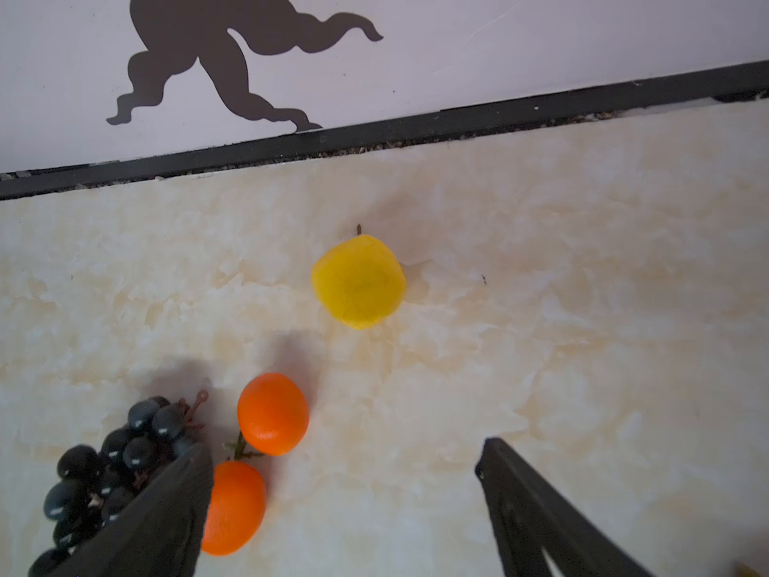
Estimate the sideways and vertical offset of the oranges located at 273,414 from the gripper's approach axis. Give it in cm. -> Shift 4.3 cm left and 5.9 cm down.
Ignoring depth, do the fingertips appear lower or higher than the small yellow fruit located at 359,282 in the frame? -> In the frame, the fingertips appear lower than the small yellow fruit located at 359,282.
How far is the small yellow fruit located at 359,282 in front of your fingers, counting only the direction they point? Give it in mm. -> 97 mm.
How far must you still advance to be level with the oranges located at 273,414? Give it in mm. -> That'd be 69 mm.
